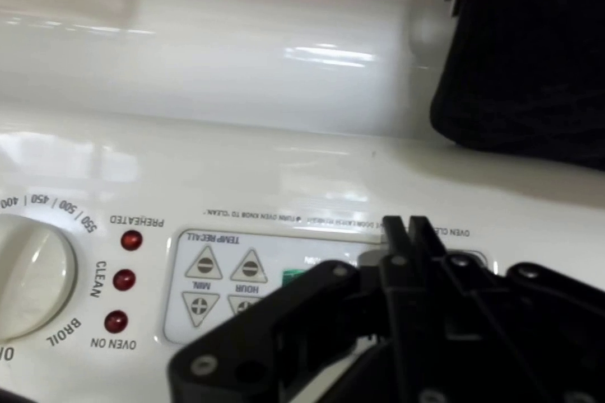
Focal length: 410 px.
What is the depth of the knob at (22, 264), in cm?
16.5
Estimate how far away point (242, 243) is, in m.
0.189
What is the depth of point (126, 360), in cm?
17.3
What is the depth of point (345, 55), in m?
0.300
